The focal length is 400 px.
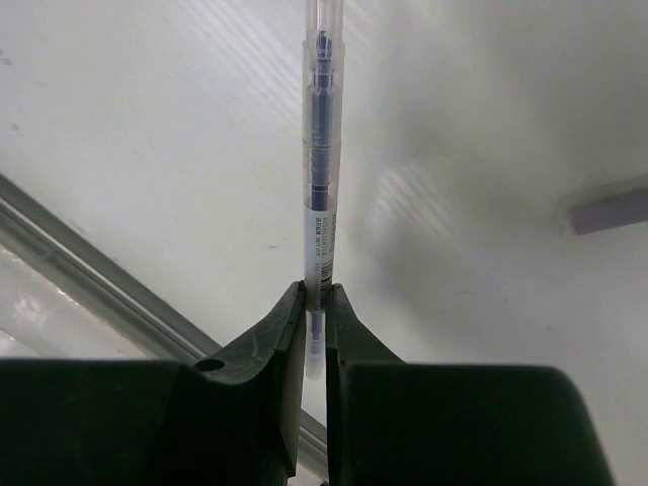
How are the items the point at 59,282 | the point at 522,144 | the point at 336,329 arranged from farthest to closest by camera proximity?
the point at 59,282, the point at 522,144, the point at 336,329

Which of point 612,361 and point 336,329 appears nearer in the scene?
point 336,329

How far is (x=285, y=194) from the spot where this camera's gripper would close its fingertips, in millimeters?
66

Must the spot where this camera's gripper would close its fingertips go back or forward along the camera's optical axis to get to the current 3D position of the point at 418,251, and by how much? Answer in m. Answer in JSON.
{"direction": "forward", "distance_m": 0.045}

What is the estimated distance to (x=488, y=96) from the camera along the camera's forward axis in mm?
145

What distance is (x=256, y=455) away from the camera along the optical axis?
2.39 inches

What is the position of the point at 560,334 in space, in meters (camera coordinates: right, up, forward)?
(0.115, -0.048, 0.199)

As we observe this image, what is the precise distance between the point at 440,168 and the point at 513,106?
0.036 meters

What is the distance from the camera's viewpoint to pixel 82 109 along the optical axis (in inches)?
7.93

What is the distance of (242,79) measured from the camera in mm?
168

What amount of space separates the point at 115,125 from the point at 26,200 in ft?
0.374

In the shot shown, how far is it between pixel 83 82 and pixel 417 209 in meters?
0.172

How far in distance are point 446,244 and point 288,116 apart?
0.304 ft

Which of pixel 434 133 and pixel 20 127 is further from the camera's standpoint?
pixel 20 127

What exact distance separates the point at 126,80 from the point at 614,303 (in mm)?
248

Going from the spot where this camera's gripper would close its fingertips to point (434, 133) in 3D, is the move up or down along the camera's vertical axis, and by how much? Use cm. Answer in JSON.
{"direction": "up", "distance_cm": 6.2}

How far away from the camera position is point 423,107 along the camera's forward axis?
0.154 metres

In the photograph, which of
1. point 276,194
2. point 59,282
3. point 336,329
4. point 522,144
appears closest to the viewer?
point 336,329

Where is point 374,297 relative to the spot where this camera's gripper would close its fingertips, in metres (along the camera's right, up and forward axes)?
(0.029, -0.012, 0.071)

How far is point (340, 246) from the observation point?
206mm

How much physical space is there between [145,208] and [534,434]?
0.238 m

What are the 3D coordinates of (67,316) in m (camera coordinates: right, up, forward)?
(-0.216, -0.062, 0.319)

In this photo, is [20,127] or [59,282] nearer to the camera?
[20,127]

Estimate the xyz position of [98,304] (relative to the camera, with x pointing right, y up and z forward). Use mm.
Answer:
(-184, -50, 309)

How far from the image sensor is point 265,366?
7.3cm

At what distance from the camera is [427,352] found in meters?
0.233

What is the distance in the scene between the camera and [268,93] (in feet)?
0.552
